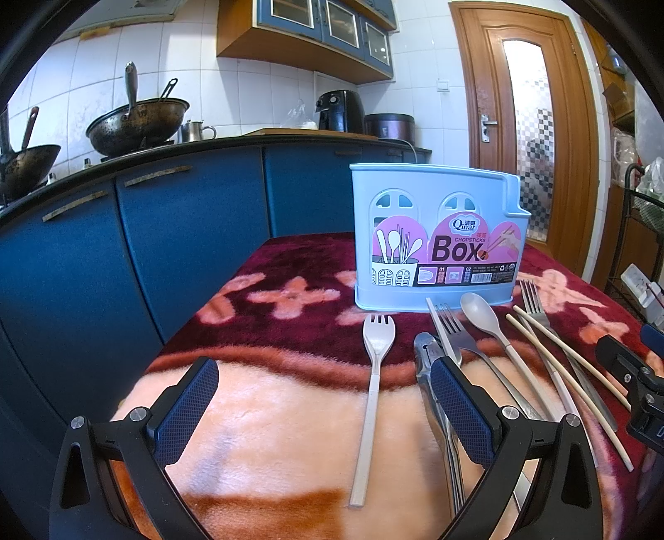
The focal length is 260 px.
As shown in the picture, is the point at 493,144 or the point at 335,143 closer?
the point at 335,143

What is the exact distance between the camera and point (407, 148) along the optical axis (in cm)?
115.4

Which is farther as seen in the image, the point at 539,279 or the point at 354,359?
the point at 539,279

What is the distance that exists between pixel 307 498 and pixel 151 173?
22.44 inches

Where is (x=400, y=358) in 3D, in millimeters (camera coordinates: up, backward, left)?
(-54, -176, -54)

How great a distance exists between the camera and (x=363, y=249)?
23.4 cm

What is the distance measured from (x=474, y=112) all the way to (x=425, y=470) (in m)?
1.69

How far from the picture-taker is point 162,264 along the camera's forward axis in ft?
1.56

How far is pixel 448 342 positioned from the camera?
0.549 ft

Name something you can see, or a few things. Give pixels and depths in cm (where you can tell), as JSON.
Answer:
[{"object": "beige plastic fork", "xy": [372, 391], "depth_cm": 14.6}, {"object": "beige spoon", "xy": [482, 314], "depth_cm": 20.2}, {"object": "metal fork", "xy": [455, 337]}, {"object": "blue kitchen counter", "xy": [166, 216], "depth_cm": 45.6}]

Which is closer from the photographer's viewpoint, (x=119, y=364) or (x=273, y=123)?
(x=119, y=364)

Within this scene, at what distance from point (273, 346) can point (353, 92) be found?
129.0 cm

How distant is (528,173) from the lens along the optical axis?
104.0 centimetres

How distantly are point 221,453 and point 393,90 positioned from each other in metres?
1.92

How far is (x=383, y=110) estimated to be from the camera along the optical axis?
1.44 meters

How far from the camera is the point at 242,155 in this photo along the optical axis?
21.68 inches

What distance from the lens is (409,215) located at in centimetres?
20.8

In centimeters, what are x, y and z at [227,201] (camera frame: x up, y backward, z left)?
(19.9, -56.0, 23.9)
